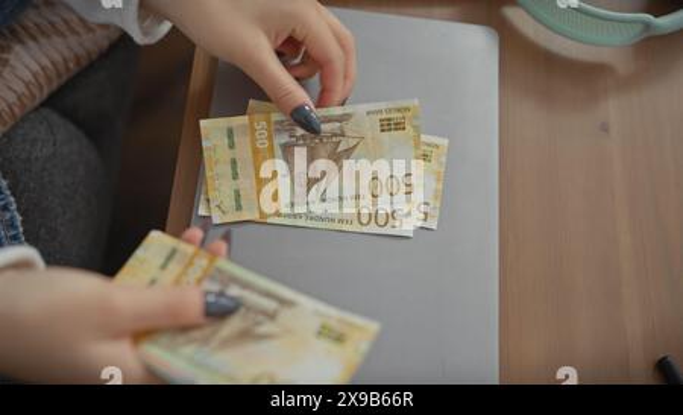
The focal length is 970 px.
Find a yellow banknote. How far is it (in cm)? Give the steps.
Position in the image: (252, 329)
Opposite edges: (116, 280), (361, 359)
Size in pixels = √((361 - 116)² + (359 - 280)²) = 257 px
Real size ≈ 14.3 cm
Depth = focal length · real size / size in pixels = 970 · 14.3 / 257 = 54.0 cm
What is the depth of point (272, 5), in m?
0.620
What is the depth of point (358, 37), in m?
0.657
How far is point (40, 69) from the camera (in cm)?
68.7
